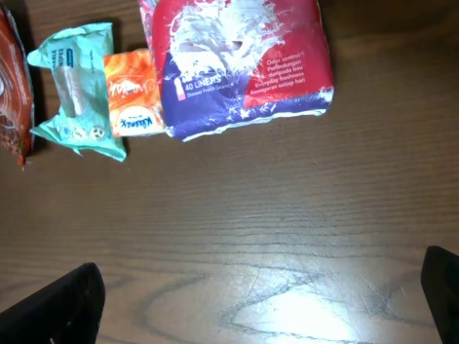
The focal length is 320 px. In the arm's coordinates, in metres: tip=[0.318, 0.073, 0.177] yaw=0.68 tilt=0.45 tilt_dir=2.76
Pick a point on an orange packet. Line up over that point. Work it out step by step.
Orange packet: pixel (135, 111)
Where the gripper would land: (303, 199)
Offset right in the image: about -0.139 m
Offset up in the image: about 0.075 m
Image right, in the arm's axes = (cos(yaw), sin(yaw)) = (cos(0.68), sin(0.68)) = (0.778, 0.629)
Image up, in the arm's axes = (-sin(yaw), cos(yaw)) = (-0.629, 0.778)
Move = offset right * image right + offset up * image up = -0.139 * (0.778, 0.629) + 0.075 * (-0.629, 0.778) = (-0.155, -0.029) m
Target = tip + move = (0.318, 0.073) + (-0.155, -0.029) = (0.163, 0.044) m
Length of the move = sqrt((-0.155)^2 + (-0.029)^2) = 0.158 m
Lined up already (within 0.02 m)? 0.158 >= 0.02, so no
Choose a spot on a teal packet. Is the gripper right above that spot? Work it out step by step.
Teal packet: pixel (71, 53)
Where the gripper would land: (303, 199)
Offset right in the image: about -0.200 m
Offset up in the image: about 0.127 m
Image right, in the arm's axes = (cos(yaw), sin(yaw)) = (cos(0.68), sin(0.68)) = (0.778, 0.629)
Image up, in the arm's axes = (-sin(yaw), cos(yaw)) = (-0.629, 0.778)
Move = offset right * image right + offset up * image up = -0.200 * (0.778, 0.629) + 0.127 * (-0.629, 0.778) = (-0.235, -0.027) m
Target = tip + move = (0.318, 0.073) + (-0.235, -0.027) = (0.083, 0.046) m
Length of the move = sqrt((-0.235)^2 + (-0.027)^2) = 0.237 m
Lined up (within 0.02 m)? 0.237 >= 0.02, so no
